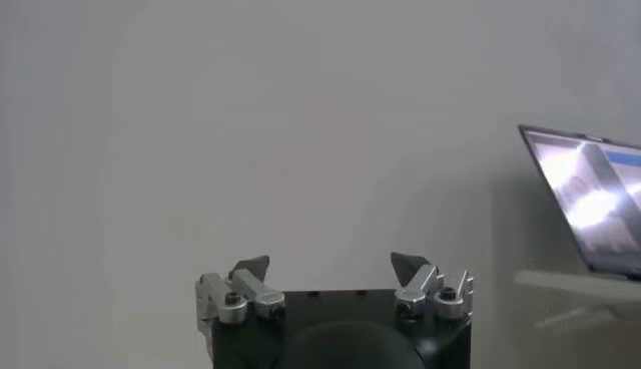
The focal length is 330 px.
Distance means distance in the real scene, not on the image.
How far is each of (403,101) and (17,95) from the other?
1.846ft

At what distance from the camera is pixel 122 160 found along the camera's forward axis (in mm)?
448

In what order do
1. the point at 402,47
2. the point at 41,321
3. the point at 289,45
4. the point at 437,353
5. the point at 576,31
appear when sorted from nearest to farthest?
the point at 437,353
the point at 41,321
the point at 289,45
the point at 402,47
the point at 576,31

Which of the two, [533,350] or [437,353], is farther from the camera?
[533,350]

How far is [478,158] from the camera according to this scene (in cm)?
65.8

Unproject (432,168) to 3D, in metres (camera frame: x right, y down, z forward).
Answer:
(0.202, -0.036, 0.619)

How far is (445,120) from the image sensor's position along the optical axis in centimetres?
63.7

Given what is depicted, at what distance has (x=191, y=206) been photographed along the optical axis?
1.549 ft

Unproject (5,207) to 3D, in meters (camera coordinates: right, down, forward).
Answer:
(-0.391, 0.023, 0.405)

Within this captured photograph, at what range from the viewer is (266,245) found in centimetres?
50.3

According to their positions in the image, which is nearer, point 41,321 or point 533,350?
point 41,321

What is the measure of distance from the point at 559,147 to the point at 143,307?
0.708 meters

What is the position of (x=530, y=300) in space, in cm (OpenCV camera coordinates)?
(40.5, 21.9, 64.7)

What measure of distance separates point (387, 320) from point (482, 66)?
2.238ft

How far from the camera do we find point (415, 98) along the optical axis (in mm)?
616

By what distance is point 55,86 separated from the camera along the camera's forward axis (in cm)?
42.4

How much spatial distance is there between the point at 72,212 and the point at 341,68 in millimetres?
447

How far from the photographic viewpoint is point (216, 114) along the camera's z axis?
49.2 centimetres

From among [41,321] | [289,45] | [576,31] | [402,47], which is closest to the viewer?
[41,321]

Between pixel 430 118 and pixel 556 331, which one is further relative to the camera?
pixel 430 118

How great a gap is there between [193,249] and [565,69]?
0.878 m

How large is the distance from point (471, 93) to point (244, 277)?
64.1cm

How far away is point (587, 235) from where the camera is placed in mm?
493
